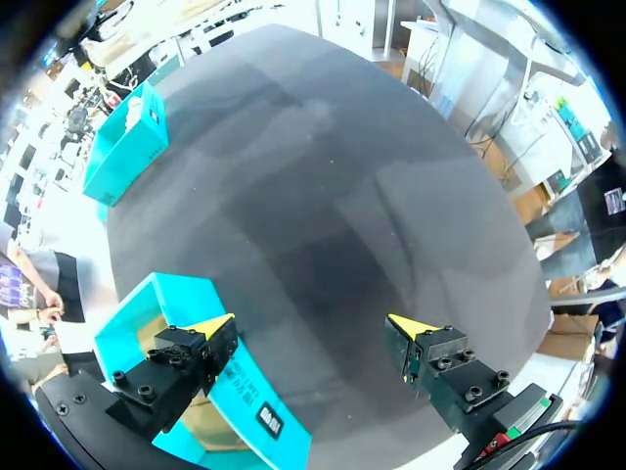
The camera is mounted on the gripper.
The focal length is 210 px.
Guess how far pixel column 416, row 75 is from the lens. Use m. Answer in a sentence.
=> The z-distance from the camera to pixel column 416, row 75 is 0.884 metres.
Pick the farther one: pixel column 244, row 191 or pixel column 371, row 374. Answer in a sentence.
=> Measured from the camera, the farther of pixel column 244, row 191 and pixel column 371, row 374 is pixel column 244, row 191.
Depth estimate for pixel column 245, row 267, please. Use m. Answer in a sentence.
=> Along the camera's viewing axis, pixel column 245, row 267 is 0.343 metres out.
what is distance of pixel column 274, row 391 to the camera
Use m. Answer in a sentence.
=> In this image, the depth of pixel column 274, row 391 is roughly 0.289 metres.
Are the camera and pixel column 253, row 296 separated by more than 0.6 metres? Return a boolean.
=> false
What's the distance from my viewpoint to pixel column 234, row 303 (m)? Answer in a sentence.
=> From the viewpoint of this photo, pixel column 234, row 303 is 0.331 metres away.
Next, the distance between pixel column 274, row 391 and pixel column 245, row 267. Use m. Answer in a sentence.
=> Measured in 3D, the distance from pixel column 274, row 391 to pixel column 245, row 267 is 0.229 metres.
